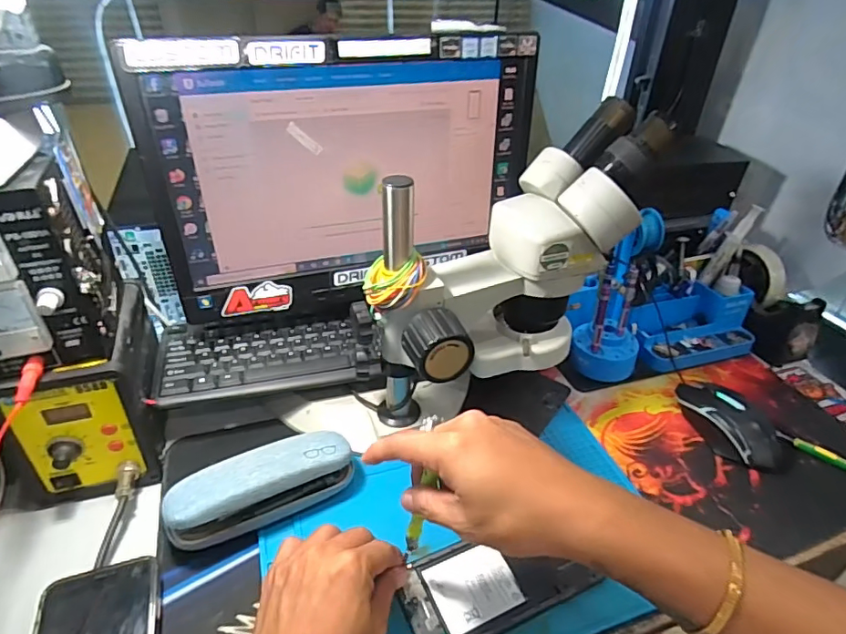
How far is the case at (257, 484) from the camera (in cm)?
45.2
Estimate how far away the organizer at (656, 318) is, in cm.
62.9
